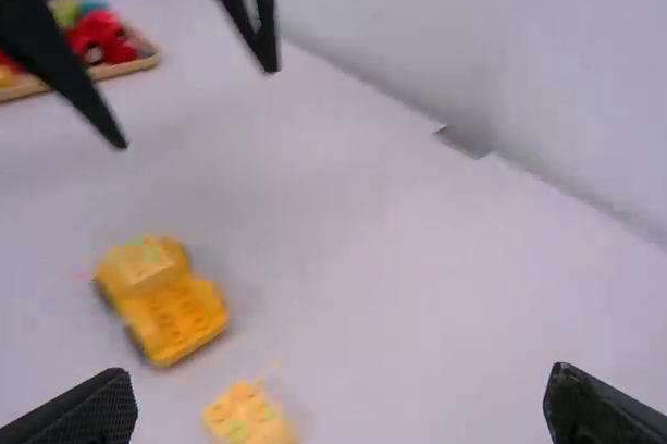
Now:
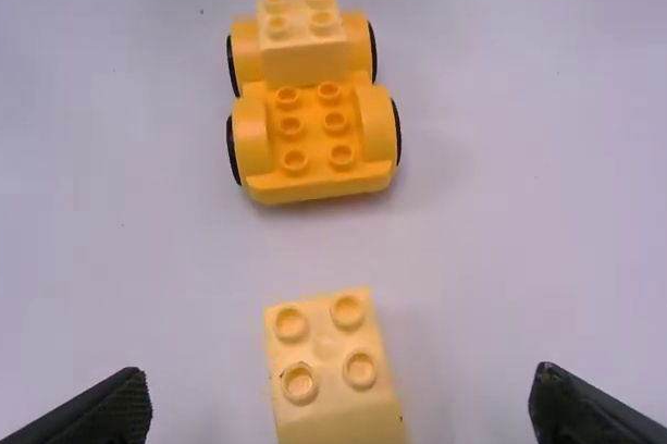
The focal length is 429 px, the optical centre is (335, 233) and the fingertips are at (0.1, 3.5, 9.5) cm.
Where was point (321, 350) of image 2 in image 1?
[240, 414]
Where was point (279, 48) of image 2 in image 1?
[142, 280]
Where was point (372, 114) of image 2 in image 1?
[203, 293]
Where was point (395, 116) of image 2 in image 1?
[215, 288]
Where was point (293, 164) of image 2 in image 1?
[177, 338]
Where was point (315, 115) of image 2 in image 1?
[174, 307]
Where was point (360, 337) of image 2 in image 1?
[257, 398]
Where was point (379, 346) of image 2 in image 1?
[267, 398]
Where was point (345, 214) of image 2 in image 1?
[211, 350]
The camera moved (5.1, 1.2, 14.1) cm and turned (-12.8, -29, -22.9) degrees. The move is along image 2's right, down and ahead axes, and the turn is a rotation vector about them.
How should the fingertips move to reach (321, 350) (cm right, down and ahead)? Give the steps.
Same point in image 1: (240, 414)
Lens distortion: small
Without the rotation = (240, 414) rotated by (12.8, 29, 22.9) degrees = (415, 303)
Disparity in x = 415 - 321 = 94 px
Pixels from centre = 415 - 335 = 80 px
Depth = (focal length × move right - pixels from centre × move ahead) / disparity = (429 × 5.1 - 80 × 14.1) / 94 = (2187.9 - 1128) / 94 = 1059.9 / 94 = 11.3 cm
Right of the camera = (x - centre x) × depth / focal length = (321 - 335) × 11.3 / 429 = -0.4 cm
Down from the camera = (y - centre y) × depth / focal length = (350 - 233) × 11.3 / 429 = 3.1 cm
Offset = (right, down, depth) - fingertips = (-0.4, 3.1, 11.3) - (0.1, 3.5, 9.5) = (-0.5, -0.4, 1.8) cm
Would closing now pinch that exact spot? no
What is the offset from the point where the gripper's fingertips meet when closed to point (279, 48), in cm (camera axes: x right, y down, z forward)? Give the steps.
Same point in image 1: (142, 280)
Lens distortion: small
Without the rotation = (142, 280) rotated by (12.8, 29, 22.9) degrees = (381, 153)
Disparity in y = 153 - 48 = 105 px
Pixels from centre = 153 - 233 = -80 px
Depth = (focal length × move down - pixels from centre × move ahead) / disparity = (429 × 1.2 - (-80) × 14.1) / 105 = (514.8 - (-1128)) / 105 = 1642.8 / 105 = 15.6 cm
Right of the camera = (x - centre x) × depth / focal length = (279 - 335) × 15.6 / 429 = -2.0 cm
Down from the camera = (y - centre y) × depth / focal length = (48 - 233) × 15.6 / 429 = -6.7 cm
Offset = (right, down, depth) - fingertips = (-2.0, -6.7, 15.6) - (0.1, 3.5, 9.5) = (-2.1, -10.2, 6.1) cm
Would closing now pinch that exact spot? no
